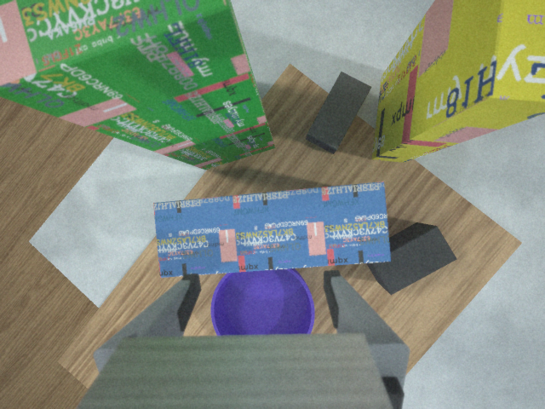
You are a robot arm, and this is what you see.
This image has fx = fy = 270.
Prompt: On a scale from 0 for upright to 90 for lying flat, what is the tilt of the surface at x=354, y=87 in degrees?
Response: 90

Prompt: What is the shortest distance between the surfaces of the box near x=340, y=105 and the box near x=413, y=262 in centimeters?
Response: 10.5

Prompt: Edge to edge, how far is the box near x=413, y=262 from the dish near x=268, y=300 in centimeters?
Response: 6.3

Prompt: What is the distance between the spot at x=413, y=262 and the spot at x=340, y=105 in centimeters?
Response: 16.1

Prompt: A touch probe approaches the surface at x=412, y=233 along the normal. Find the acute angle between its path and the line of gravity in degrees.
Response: 89

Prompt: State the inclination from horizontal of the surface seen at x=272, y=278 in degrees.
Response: 0

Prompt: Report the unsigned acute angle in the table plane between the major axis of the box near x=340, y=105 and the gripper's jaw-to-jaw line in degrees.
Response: 60

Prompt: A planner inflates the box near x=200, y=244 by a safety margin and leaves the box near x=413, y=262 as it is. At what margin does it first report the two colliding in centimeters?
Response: 1.7

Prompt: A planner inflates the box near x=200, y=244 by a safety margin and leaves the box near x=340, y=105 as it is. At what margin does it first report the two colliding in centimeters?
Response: 3.8

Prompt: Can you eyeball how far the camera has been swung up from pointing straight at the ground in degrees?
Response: 4

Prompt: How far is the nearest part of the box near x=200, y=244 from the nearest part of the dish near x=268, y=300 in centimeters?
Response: 0.9

